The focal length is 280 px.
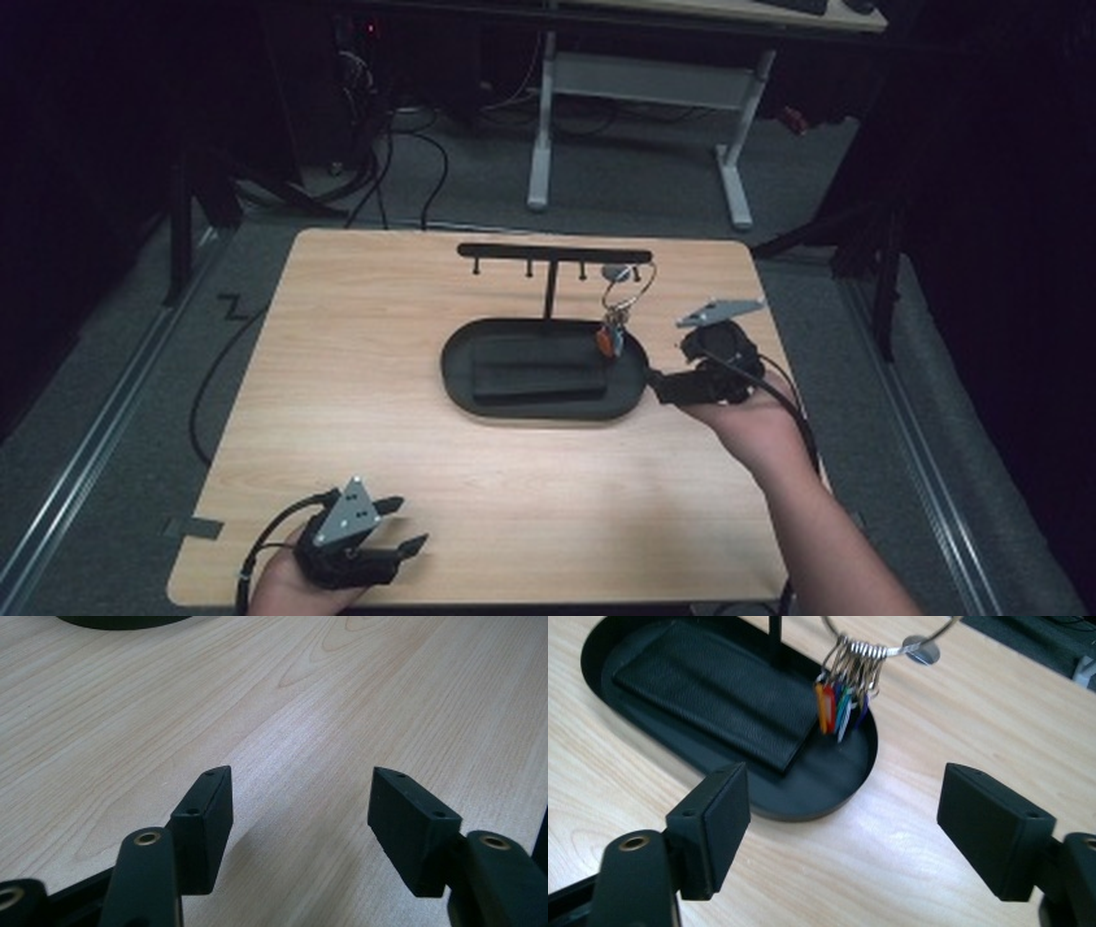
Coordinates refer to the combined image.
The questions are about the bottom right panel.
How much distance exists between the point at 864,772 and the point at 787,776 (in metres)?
0.073

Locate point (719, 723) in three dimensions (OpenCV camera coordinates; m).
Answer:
(-0.095, -0.045, 0.262)

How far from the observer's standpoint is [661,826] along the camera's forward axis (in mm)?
233

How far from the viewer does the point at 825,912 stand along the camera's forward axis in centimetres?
22.5

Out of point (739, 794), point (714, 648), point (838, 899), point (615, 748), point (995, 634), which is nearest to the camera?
point (739, 794)

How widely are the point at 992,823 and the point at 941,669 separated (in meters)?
0.321

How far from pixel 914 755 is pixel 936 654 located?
6.11 inches

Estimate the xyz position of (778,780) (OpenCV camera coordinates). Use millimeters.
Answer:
(-40, 8, 260)

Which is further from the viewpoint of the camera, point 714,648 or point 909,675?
point 909,675

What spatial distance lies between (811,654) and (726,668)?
0.101 m

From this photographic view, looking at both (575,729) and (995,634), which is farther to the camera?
(995,634)

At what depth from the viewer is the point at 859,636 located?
35.1cm

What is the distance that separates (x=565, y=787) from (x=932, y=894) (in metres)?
0.323

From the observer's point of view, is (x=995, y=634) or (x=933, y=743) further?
(x=995, y=634)

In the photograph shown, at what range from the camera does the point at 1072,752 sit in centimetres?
32.6

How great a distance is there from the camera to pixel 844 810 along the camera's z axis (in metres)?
0.260

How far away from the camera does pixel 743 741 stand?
0.257 m

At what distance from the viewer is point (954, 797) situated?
0.093m

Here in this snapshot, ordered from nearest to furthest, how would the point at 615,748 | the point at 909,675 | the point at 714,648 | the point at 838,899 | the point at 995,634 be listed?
the point at 838,899 → the point at 615,748 → the point at 714,648 → the point at 909,675 → the point at 995,634

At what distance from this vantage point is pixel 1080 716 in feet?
1.146

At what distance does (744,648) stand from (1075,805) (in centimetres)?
39.8

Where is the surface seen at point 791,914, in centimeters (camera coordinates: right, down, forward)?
(-2.4, 11.2, 22.1)

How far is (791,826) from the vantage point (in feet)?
0.814
